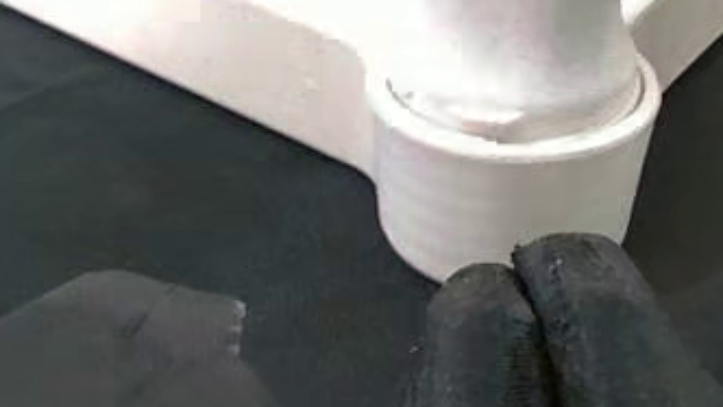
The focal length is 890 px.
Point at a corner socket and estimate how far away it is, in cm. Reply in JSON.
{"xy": [510, 166], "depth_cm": 13.4}
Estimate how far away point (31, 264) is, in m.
0.166
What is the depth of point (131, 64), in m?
0.229
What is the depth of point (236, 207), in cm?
18.2
